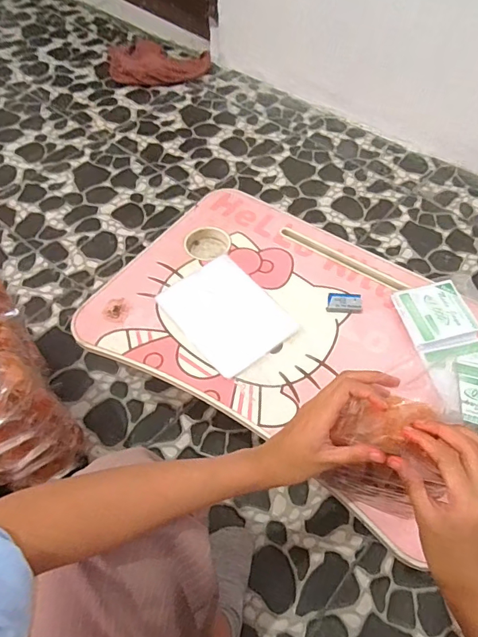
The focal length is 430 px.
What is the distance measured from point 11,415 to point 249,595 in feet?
1.418

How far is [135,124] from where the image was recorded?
131.2cm

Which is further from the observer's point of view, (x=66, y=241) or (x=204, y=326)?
(x=66, y=241)

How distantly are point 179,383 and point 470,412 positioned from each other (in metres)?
0.381

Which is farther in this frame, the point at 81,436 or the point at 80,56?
the point at 80,56

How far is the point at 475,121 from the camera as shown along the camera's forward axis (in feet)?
3.745

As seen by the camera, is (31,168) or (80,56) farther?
(80,56)

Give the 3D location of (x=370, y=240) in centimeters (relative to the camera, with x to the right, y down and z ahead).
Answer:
(32.2, -18.9, 105.1)

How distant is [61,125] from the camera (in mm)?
1309

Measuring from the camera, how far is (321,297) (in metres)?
0.652

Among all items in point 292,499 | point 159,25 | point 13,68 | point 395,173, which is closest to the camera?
point 292,499

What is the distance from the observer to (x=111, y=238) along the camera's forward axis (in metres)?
1.071

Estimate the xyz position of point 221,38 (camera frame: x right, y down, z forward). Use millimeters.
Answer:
(-50, -863, 1411)

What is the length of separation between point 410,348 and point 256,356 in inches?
8.52

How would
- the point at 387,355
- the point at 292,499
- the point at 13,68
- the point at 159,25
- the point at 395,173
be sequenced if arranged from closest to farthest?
the point at 387,355
the point at 292,499
the point at 395,173
the point at 13,68
the point at 159,25

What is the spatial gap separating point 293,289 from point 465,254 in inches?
22.89

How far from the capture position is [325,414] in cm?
36.6

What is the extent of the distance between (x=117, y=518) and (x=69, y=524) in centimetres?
3.4

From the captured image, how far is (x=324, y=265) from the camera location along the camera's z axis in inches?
27.23

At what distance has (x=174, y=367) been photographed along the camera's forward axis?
1.955 ft

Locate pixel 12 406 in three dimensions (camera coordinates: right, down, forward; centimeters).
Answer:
(-28.0, 11.0, 54.2)

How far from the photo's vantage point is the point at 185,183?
116.9cm

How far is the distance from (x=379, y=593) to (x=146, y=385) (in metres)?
0.540
